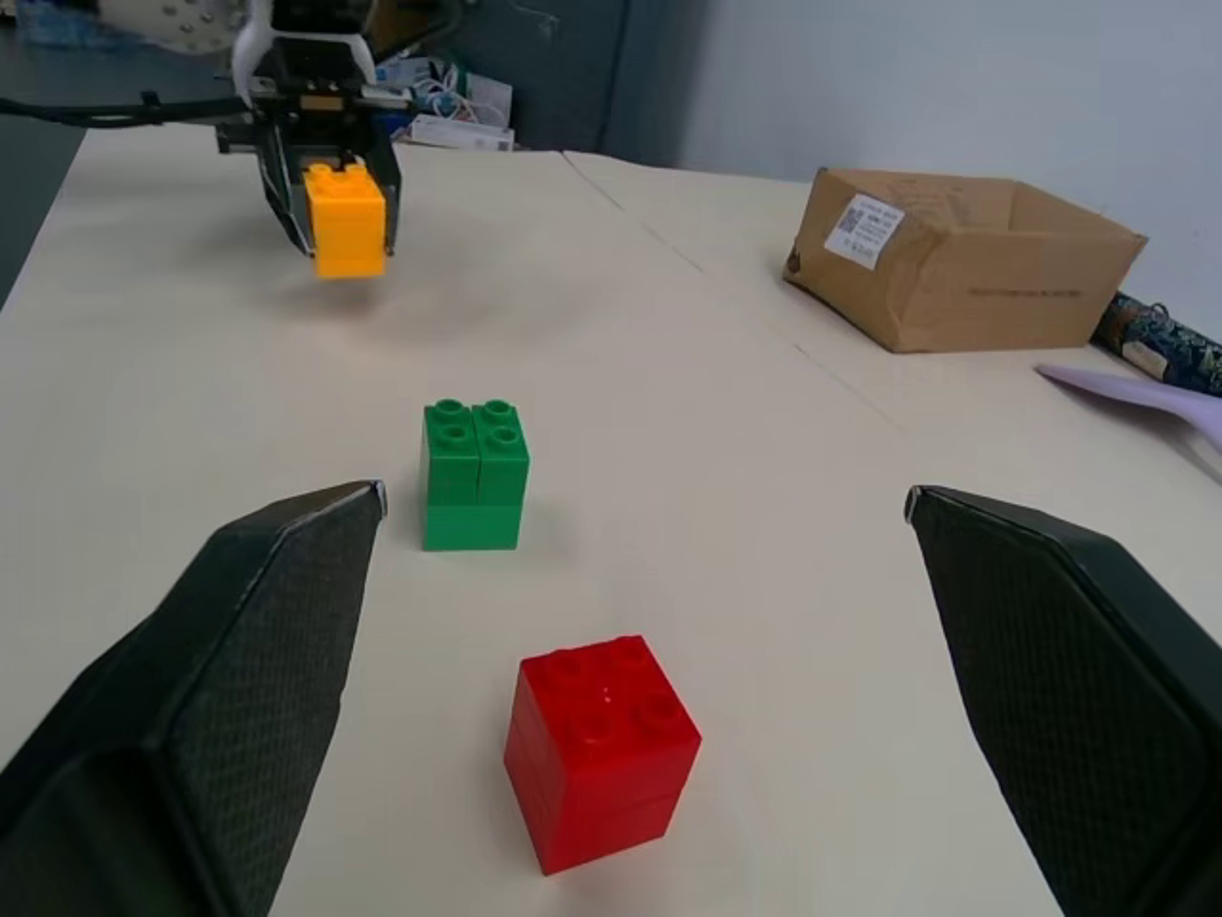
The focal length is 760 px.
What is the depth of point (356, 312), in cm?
37.2
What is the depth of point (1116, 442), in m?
0.419
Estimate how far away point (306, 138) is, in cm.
34.9
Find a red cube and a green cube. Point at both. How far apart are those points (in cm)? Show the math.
Red cube: at (600, 749), depth ≈ 15.3 cm
Green cube: at (476, 474), depth ≈ 23.7 cm
Difference across the image ≈ 6.6 cm
Depth difference = 23.7 - 15.3 = 8.4 cm
Distance = √(difference across the image² + depth difference²) = √(6.6² + 8.4²) = 10.7 cm
